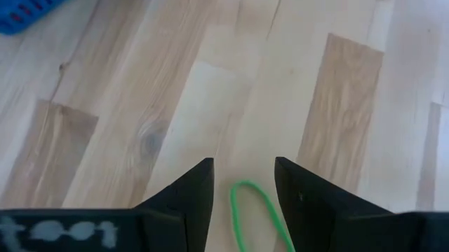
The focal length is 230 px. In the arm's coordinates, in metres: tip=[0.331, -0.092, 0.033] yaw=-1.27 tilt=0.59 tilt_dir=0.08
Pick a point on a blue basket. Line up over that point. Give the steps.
Blue basket: at (21, 11)
Spot straight below the gripper: (233, 170)
Error right in the image ~ -0.132 m
Error up in the image ~ 0.094 m
Image right, in the arm's axes = (cos(yaw), sin(yaw)) = (cos(-1.27), sin(-1.27)) = (0.296, -0.955)
Image up, in the arm's axes = (-sin(yaw), cos(yaw)) = (0.955, 0.296)
Move = error right * image right + error up * image up = -0.132 * (0.296, -0.955) + 0.094 * (0.955, 0.296) = (0.051, 0.154) m
New position = tip + move = (0.331, -0.092) + (0.051, 0.154) = (0.382, 0.062) m
Distance to move = sqrt(0.051**2 + 0.154**2) = 0.162 m
Lined up already (within 0.02 m)? 0.162 >= 0.02, so no
